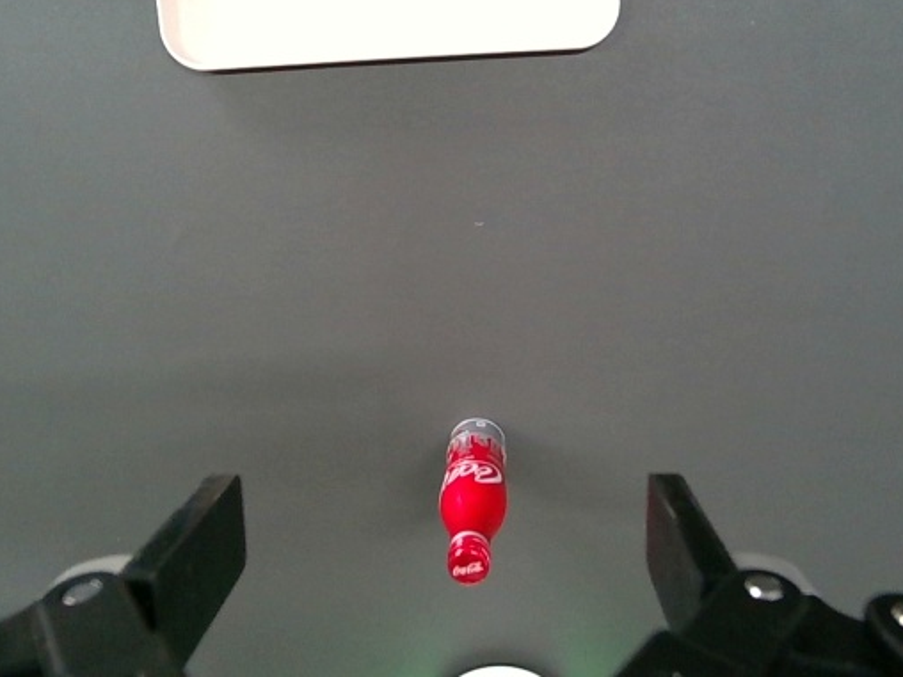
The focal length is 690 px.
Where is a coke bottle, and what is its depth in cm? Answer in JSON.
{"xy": [473, 503], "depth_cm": 50.6}
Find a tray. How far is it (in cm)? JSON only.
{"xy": [386, 45], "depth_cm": 57.3}
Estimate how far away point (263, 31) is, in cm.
57.1
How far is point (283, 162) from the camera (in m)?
0.59
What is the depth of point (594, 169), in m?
0.59
